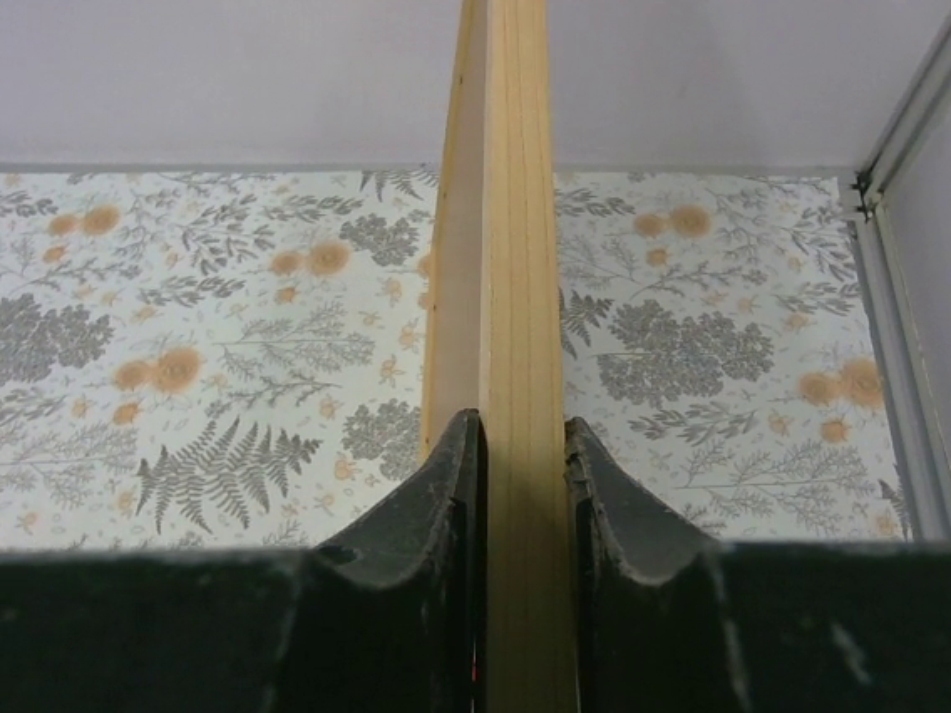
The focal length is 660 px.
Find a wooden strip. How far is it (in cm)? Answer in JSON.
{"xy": [529, 601], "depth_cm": 12.2}
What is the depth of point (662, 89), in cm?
60.6
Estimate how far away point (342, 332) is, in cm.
60.2
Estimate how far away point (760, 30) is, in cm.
54.8
